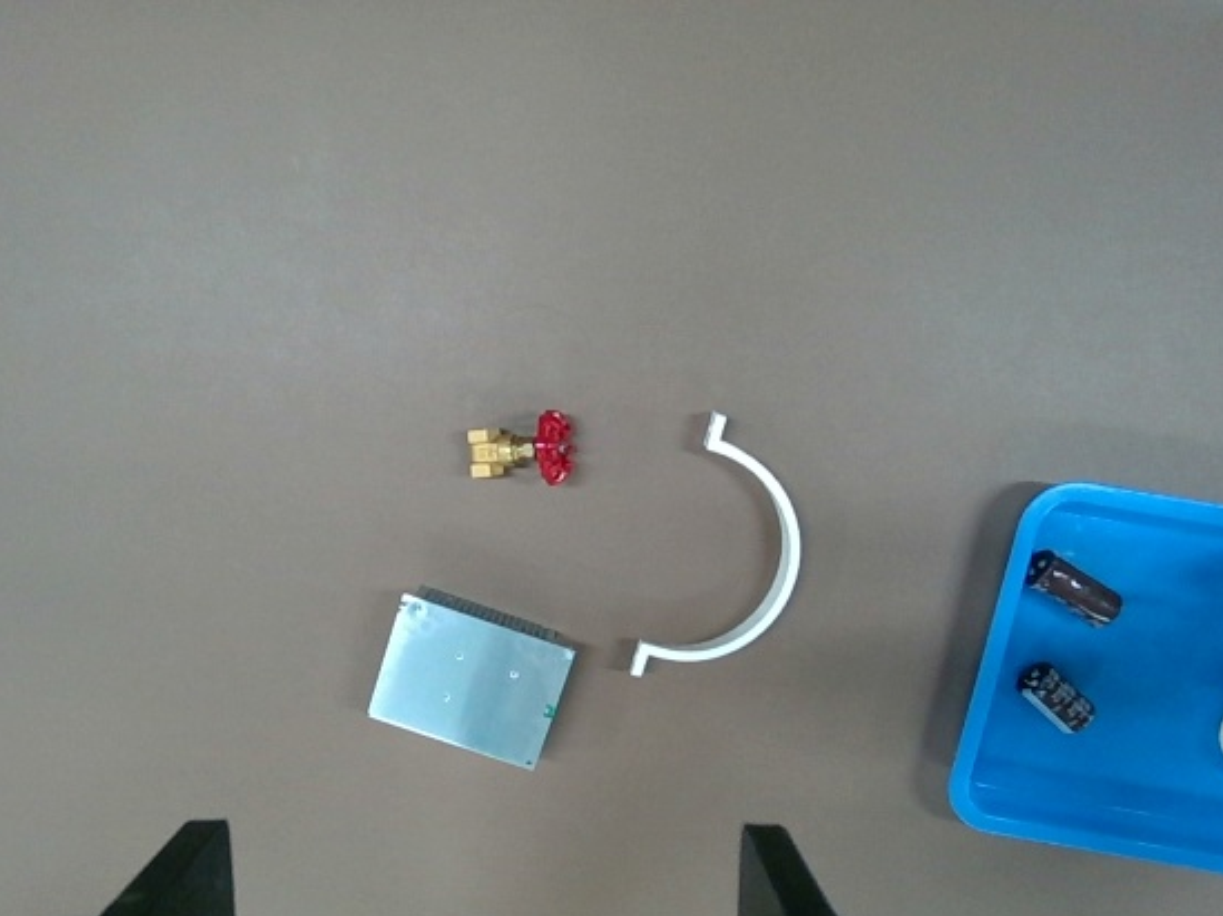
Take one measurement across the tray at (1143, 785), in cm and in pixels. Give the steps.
Actual size ≈ 26.5 cm
Edge pixels: (1093, 848), (1152, 494)
Apparent size = √((1152 - 1093)² + (848 - 494)²) = 359 px
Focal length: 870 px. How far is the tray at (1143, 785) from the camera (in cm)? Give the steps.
Distance = focal length · actual size / apparent size = 870 · 26.5 / 359 = 64.2 cm
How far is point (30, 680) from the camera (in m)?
0.688
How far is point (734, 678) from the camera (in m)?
0.656
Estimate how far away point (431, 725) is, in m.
0.635
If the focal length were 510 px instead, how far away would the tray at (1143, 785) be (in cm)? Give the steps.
Distance = focal length · actual size / apparent size = 510 · 26.5 / 359 = 37.6 cm
